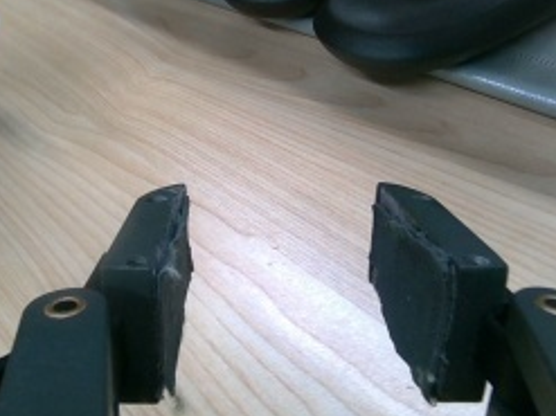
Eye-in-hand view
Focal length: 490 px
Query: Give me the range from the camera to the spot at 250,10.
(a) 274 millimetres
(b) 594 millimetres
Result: (a)
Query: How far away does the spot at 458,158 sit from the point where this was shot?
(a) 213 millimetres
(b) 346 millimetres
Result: (a)
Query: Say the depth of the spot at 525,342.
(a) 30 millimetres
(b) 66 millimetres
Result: (b)
